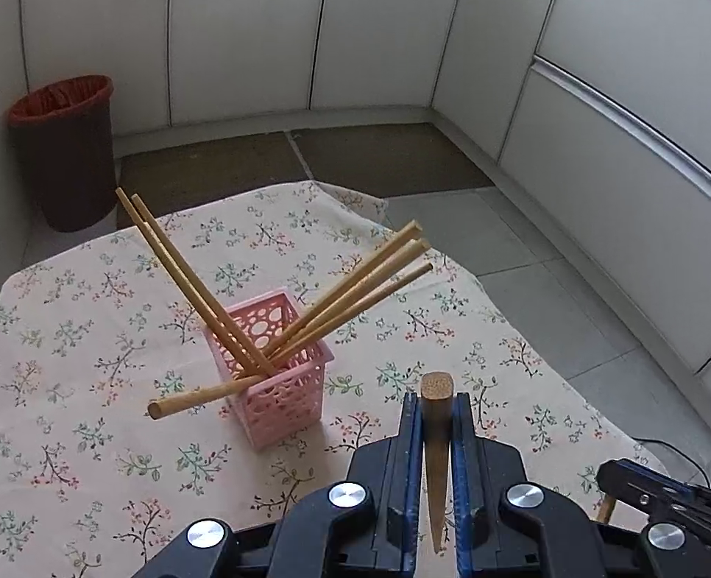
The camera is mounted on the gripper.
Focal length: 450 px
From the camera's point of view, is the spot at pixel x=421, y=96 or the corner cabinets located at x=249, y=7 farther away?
the spot at pixel x=421, y=96

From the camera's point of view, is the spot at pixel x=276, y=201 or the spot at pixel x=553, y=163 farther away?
the spot at pixel x=553, y=163

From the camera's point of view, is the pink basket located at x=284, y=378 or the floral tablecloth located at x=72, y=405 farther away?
the floral tablecloth

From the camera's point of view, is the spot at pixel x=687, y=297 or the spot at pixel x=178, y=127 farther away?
the spot at pixel x=178, y=127

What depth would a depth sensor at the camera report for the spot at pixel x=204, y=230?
~53.8 cm

